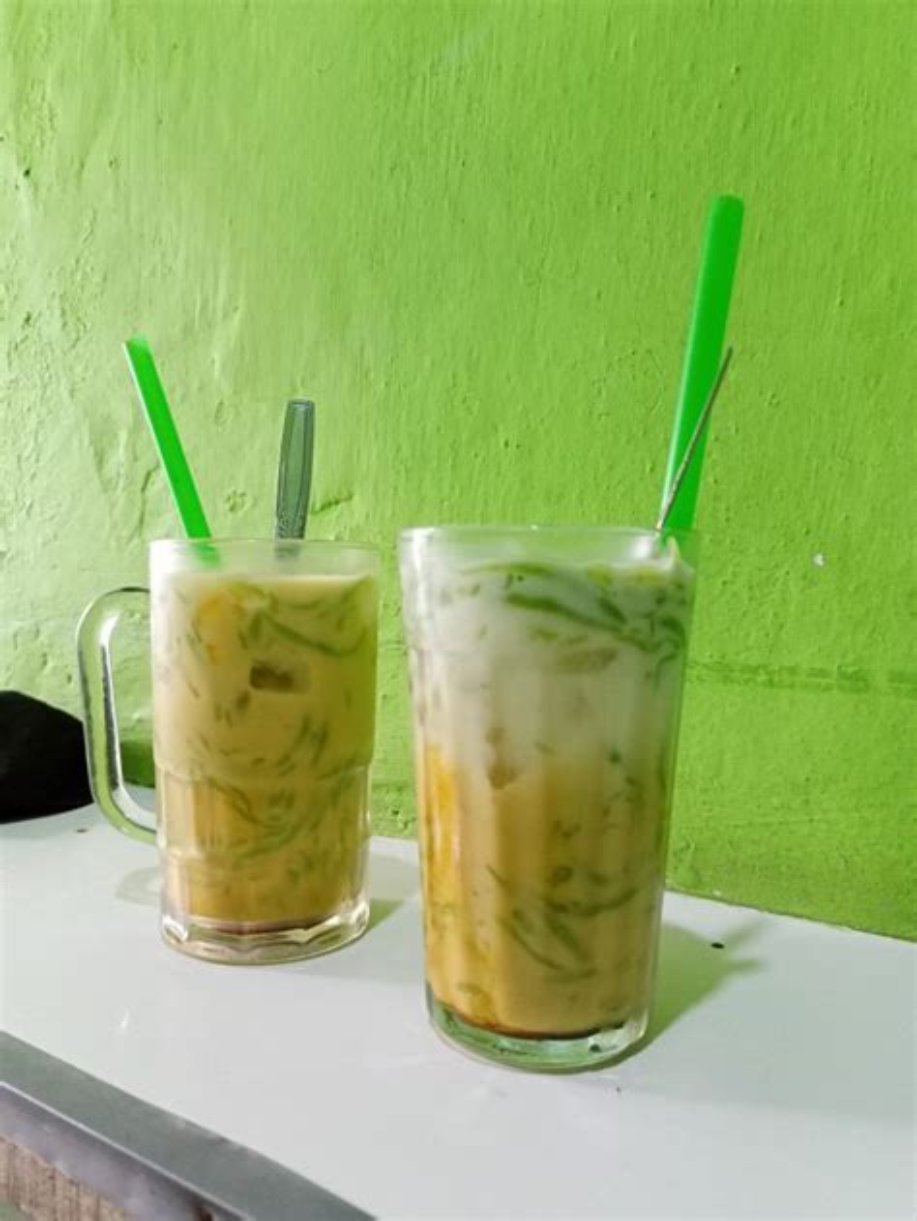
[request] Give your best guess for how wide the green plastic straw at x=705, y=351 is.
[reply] 0.4 inches
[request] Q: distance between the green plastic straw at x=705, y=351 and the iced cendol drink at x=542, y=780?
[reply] 4.7 inches
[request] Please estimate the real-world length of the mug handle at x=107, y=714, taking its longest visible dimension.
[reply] 3.2 inches
